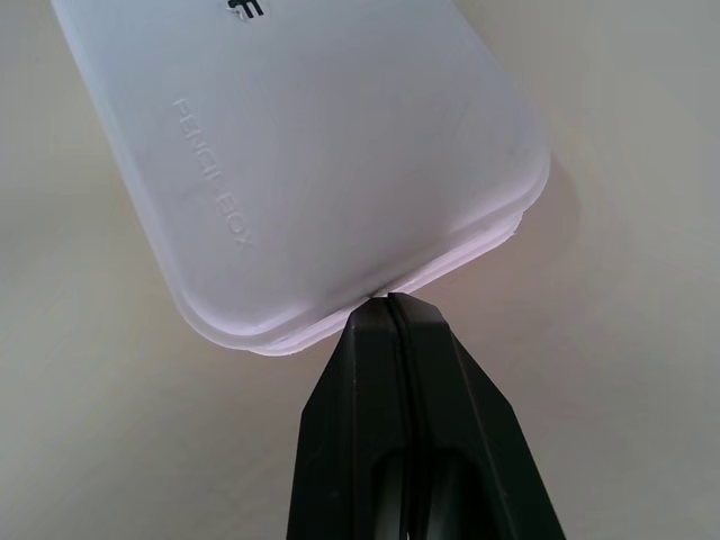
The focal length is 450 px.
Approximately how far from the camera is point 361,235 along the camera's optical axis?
0.092 m

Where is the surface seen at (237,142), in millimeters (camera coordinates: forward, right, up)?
(98, -26, 28)

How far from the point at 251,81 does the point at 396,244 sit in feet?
0.168

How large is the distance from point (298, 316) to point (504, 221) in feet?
0.160

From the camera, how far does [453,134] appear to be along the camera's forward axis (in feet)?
0.320

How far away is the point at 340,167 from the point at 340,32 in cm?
3.6

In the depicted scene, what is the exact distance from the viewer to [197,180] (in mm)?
96

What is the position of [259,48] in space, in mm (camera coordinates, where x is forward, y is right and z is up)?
(104, -22, 52)

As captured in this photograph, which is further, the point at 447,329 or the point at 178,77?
the point at 178,77

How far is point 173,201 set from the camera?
0.311ft

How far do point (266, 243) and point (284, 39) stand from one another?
0.051 meters

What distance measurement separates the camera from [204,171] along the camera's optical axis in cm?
9.6

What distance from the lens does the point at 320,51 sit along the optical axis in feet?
0.340

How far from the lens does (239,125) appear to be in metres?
0.099

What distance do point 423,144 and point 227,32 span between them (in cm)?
5.5

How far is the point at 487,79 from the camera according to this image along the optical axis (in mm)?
101

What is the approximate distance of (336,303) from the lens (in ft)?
0.298

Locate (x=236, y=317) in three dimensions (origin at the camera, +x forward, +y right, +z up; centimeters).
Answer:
(8.9, -2.4, -1.0)

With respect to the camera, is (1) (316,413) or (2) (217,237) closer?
(1) (316,413)

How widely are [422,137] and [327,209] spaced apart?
2.7cm

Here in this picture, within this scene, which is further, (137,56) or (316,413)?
(137,56)
